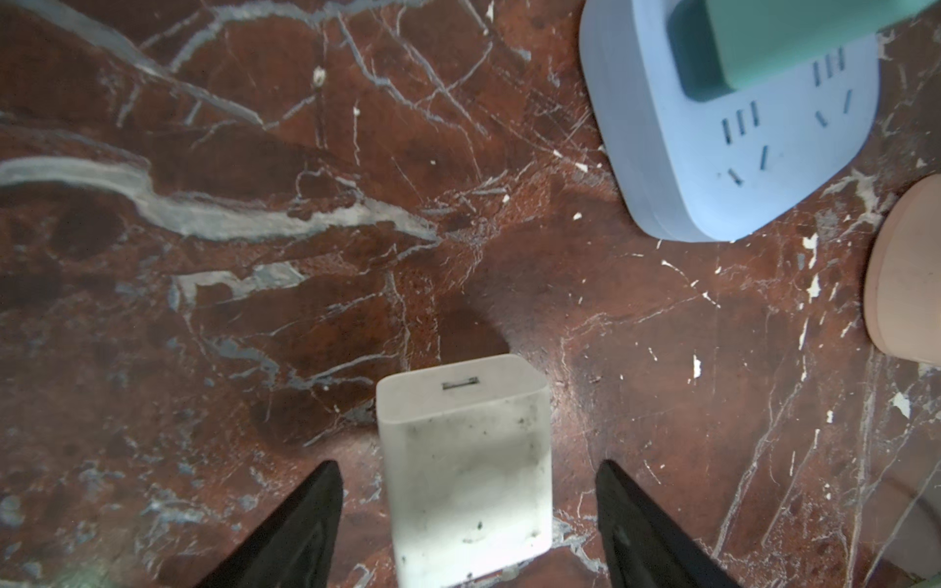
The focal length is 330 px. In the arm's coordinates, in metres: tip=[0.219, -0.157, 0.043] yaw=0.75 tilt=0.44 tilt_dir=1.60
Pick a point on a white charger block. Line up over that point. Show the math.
White charger block: at (466, 458)
Going straight down, the gripper lands at: (464, 471)
Error right in the picture ~ 0.001 m
Error up in the picture ~ 0.004 m
Picture right, in the arm's axes = (cos(yaw), sin(yaw)) = (cos(0.75), sin(0.75)) = (0.732, 0.682)
Picture up, in the arm's axes = (-sin(yaw), cos(yaw)) = (-0.682, 0.732)
Move = error right * picture right + error up * picture up = 0.001 * (0.732, 0.682) + 0.004 * (-0.682, 0.732) = (-0.002, 0.004) m
New position = tip + move = (0.219, -0.157) + (-0.002, 0.004) = (0.217, -0.153) m
Distance to move = sqrt((-0.002)**2 + 0.004**2) = 0.004 m
Already lined up (within 0.02 m)? 0.004 < 0.02, so yes
